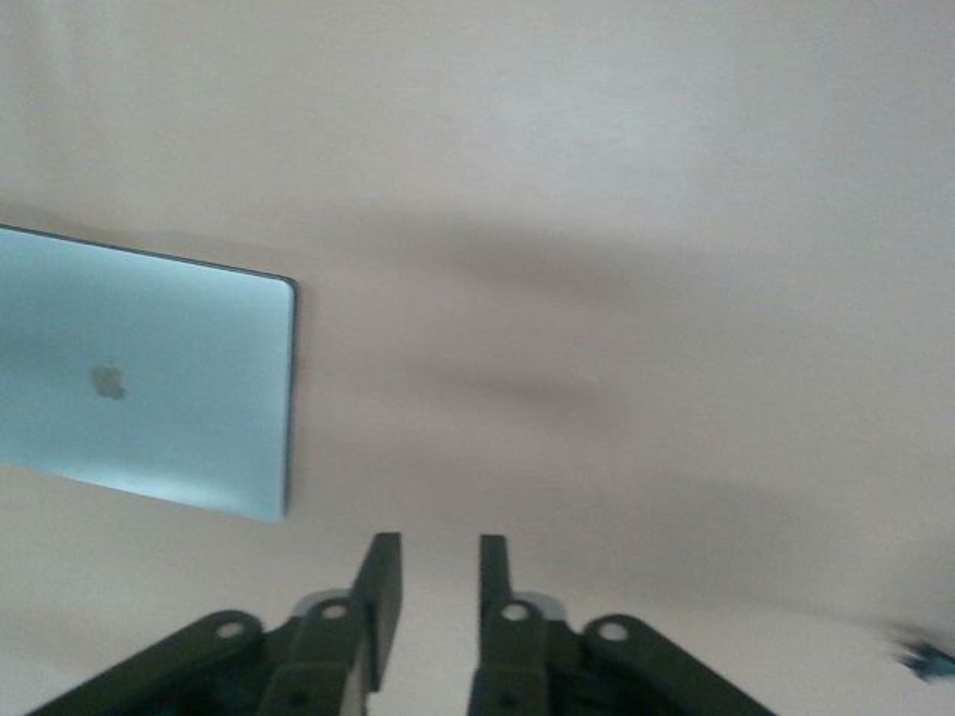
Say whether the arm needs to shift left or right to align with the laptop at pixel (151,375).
Left
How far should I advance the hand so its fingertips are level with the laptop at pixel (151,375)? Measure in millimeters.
~301 mm
